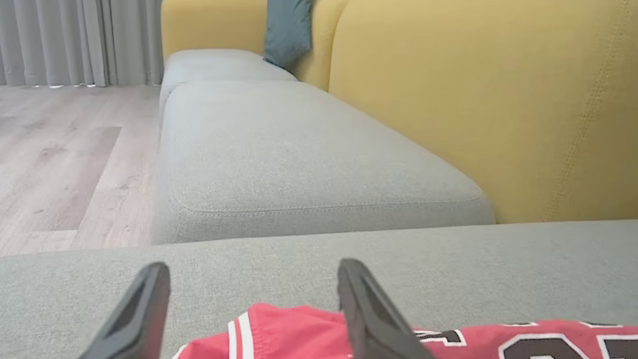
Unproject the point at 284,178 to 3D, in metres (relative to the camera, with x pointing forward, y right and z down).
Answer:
(0.708, -0.056, -0.001)

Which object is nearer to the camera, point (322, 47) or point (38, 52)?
point (322, 47)

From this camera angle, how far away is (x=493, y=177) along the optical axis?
840mm

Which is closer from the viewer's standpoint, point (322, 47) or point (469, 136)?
point (469, 136)

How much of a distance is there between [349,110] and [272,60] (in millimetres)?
965

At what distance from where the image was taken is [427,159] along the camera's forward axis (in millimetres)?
877

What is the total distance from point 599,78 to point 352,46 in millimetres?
908

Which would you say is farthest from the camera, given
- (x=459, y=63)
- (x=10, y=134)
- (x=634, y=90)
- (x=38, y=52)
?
(x=38, y=52)

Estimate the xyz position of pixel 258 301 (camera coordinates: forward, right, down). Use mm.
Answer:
(355, -51, 103)

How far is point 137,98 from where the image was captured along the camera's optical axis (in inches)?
119.25

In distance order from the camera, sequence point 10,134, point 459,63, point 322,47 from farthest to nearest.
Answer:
1. point 10,134
2. point 322,47
3. point 459,63

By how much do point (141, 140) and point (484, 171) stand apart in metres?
1.700

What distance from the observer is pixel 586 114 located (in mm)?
702

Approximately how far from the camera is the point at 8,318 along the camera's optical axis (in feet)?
1.024

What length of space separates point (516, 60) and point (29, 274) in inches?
31.68

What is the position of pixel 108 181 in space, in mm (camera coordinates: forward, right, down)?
(1557, -798, 0)

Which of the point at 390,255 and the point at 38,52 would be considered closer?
the point at 390,255

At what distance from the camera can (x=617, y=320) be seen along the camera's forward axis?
375 mm

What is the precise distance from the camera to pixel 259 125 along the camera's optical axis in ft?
3.101

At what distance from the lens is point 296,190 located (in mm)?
686

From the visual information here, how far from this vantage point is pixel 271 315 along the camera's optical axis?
0.811 feet

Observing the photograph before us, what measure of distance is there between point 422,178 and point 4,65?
3.706 meters

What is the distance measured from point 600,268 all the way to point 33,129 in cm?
248.9
